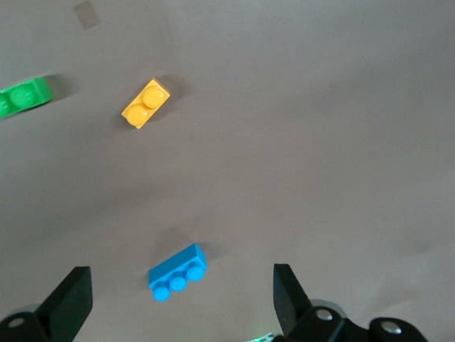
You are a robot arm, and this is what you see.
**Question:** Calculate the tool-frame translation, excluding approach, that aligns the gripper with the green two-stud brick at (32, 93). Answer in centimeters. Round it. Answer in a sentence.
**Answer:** To line the gripper up with the green two-stud brick at (32, 93) in its own frame, it should move 20 centimeters to the left and 12 centimeters up.

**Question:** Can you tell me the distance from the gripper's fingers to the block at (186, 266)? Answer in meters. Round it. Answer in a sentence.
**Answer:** The gap from the gripper tips to the block at (186, 266) is around 0.35 meters.

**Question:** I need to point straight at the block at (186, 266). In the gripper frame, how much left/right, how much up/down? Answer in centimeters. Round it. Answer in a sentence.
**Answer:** To center the block at (186, 266) on the tool axis, the gripper moves 2 centimeters to the left and 15 centimeters down.

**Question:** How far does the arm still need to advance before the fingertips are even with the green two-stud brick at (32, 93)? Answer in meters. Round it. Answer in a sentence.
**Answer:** Projected onto the approach axis, the distance from the fingertips to the green two-stud brick at (32, 93) comes to 0.22 meters.

